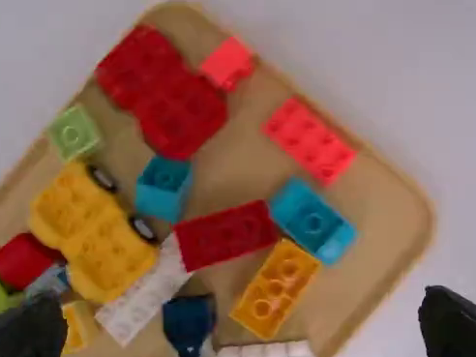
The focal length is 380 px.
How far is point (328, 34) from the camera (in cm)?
28.8
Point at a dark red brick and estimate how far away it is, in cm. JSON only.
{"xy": [225, 237], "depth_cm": 25.2}
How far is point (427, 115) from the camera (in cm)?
27.9
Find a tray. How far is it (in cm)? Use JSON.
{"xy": [388, 198], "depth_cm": 27.5}
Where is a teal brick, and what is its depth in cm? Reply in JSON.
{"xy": [312, 219], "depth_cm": 25.8}
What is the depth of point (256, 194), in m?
0.283
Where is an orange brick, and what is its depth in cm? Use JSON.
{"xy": [277, 287], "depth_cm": 25.6}
